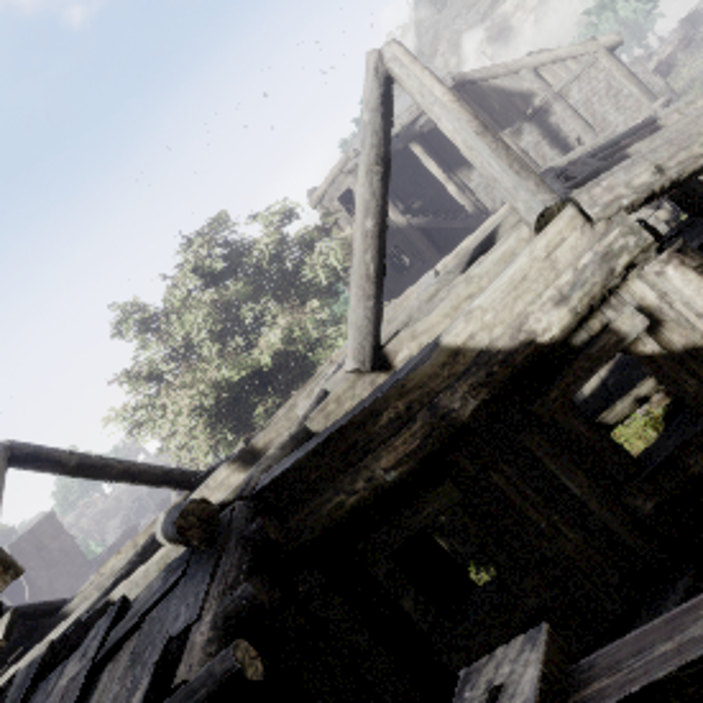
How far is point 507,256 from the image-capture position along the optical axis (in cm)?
1024

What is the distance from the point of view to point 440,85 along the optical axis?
999 centimetres

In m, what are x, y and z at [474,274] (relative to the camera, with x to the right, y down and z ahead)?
(1.54, -1.03, 10.38)

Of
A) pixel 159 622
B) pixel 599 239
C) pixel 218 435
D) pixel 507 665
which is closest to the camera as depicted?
pixel 507 665

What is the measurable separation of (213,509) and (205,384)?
602 inches

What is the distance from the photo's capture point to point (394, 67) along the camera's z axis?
11.0 metres

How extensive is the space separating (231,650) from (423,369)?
301cm

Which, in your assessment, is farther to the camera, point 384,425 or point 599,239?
point 384,425

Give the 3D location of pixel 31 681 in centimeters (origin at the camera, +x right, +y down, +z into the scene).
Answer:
(-343, 338, 968)

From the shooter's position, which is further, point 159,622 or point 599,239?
point 159,622

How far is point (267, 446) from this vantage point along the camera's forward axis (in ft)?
51.4

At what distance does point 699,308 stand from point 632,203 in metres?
1.09

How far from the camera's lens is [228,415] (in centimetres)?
2722

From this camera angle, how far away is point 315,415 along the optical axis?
11170 millimetres

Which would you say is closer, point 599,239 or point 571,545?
point 599,239

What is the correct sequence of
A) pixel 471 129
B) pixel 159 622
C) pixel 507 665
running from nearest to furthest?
pixel 507 665 < pixel 159 622 < pixel 471 129

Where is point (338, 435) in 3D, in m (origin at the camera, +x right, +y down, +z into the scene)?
(-0.13, 0.75, 8.51)

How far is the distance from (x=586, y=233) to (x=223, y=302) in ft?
64.1

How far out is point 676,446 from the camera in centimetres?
777

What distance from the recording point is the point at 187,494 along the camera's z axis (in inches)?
712

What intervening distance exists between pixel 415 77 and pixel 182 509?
237 inches

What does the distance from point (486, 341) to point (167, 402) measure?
61.5ft

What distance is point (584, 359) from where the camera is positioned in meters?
7.75
